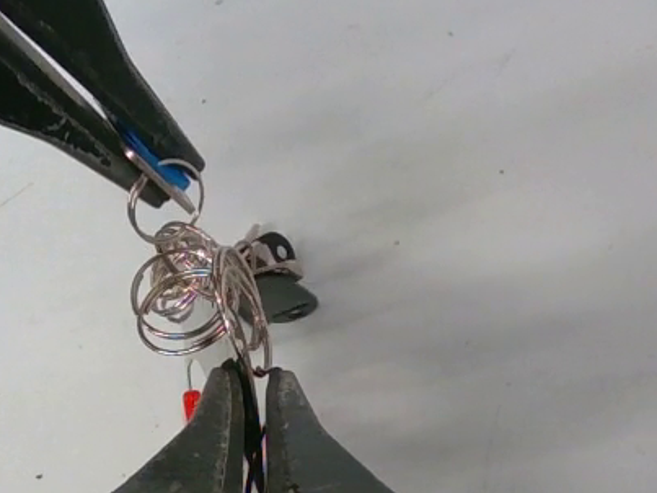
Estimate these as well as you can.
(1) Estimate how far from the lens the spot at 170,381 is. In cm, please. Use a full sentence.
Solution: The depth of the spot at 170,381 is 29.9 centimeters.
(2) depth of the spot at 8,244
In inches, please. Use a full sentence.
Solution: The spot at 8,244 is at a depth of 13.5 inches.
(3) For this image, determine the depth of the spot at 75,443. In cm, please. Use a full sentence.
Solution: The spot at 75,443 lies at roughly 29.1 centimeters from the camera.
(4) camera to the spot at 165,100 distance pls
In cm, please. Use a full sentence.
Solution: From the lens, the spot at 165,100 is about 37.0 centimeters away.
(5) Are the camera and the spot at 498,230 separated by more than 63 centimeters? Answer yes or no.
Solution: no
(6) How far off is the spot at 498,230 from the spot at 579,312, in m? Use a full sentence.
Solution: The estimated distance from the spot at 498,230 to the spot at 579,312 is 0.048 meters.
